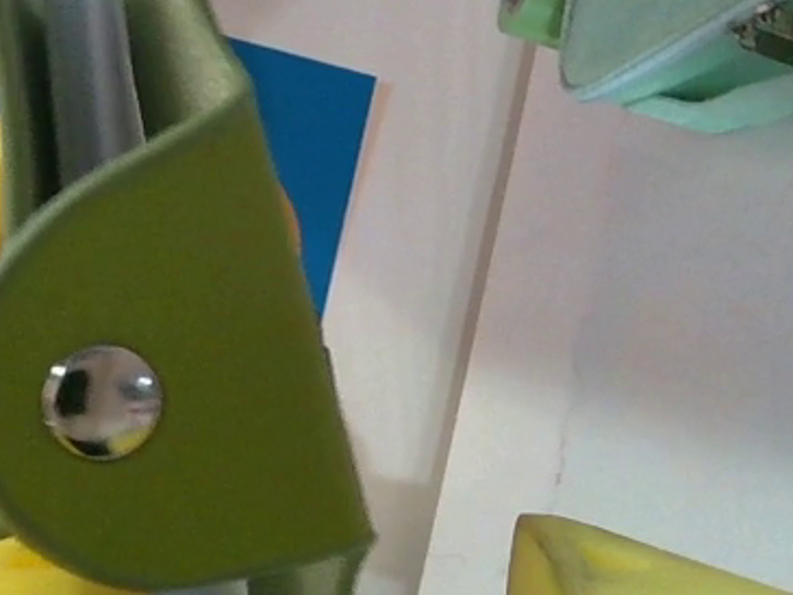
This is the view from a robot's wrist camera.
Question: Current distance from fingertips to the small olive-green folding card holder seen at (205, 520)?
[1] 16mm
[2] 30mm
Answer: 2

